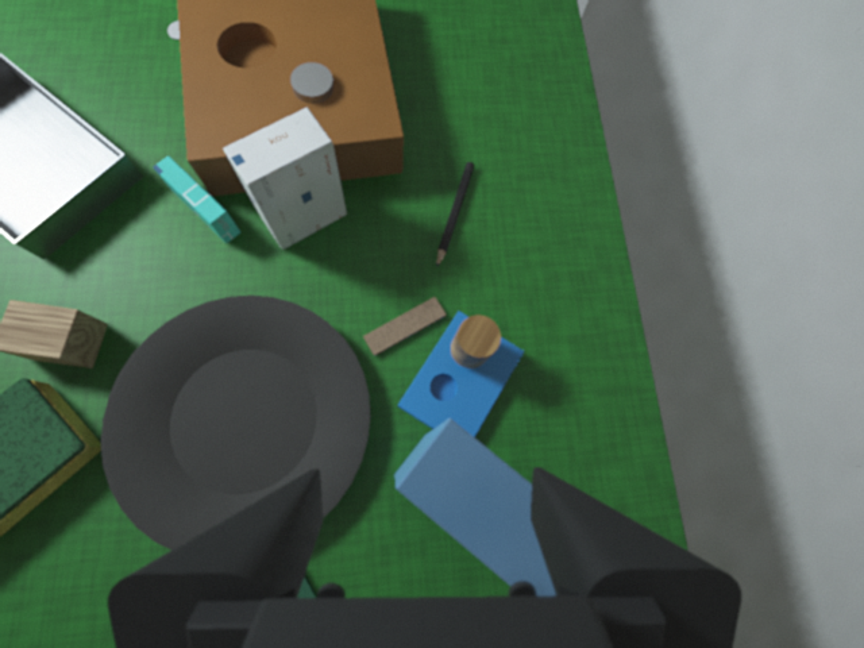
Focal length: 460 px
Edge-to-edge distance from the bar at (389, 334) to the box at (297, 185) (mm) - 98 mm
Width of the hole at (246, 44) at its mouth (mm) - 46 mm
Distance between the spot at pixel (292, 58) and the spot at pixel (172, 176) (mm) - 133 mm
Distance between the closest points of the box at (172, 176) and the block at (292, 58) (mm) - 5 mm
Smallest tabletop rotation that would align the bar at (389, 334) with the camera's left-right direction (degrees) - 31 degrees
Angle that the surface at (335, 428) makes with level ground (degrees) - 17 degrees
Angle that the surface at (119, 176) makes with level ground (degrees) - 90 degrees
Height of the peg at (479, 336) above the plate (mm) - 41 mm
